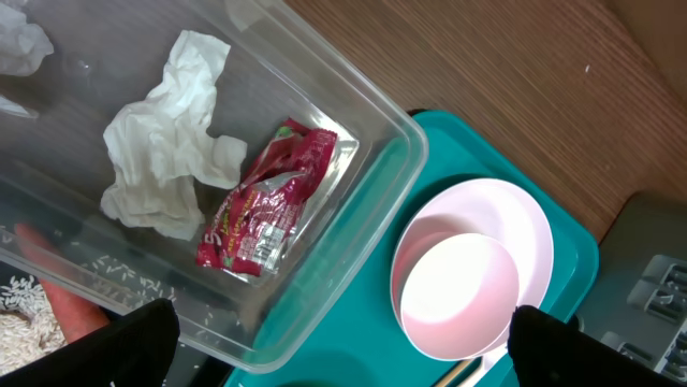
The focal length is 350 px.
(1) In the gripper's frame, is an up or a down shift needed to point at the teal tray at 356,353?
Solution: down
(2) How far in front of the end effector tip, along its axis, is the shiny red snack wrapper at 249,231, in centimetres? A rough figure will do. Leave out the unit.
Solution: 15
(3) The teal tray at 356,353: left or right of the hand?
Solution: right
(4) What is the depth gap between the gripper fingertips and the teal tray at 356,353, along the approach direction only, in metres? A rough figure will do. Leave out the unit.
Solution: 0.17
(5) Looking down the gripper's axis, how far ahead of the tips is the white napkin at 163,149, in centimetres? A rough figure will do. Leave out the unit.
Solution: 16
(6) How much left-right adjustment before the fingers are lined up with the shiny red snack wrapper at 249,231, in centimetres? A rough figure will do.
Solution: left by 7
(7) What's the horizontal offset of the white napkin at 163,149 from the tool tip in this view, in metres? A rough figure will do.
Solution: left by 0.13
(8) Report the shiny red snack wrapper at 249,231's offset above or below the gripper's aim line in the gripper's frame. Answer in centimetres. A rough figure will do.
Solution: down by 6
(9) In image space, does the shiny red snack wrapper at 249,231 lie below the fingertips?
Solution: no
